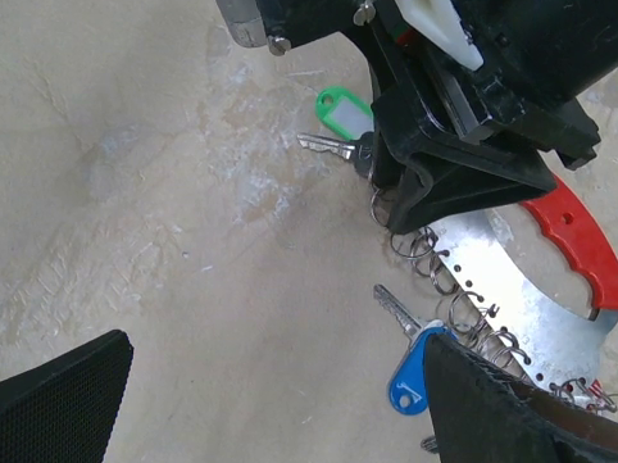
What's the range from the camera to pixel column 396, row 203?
It's roughly 230 millimeters from the lens.
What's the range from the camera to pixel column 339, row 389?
It's roughly 247 millimeters from the lens.
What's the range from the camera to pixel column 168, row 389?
It's roughly 237 millimeters from the lens.
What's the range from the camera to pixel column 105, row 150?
It's roughly 263 millimeters from the lens.
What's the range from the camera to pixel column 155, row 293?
It's roughly 248 millimeters from the lens.
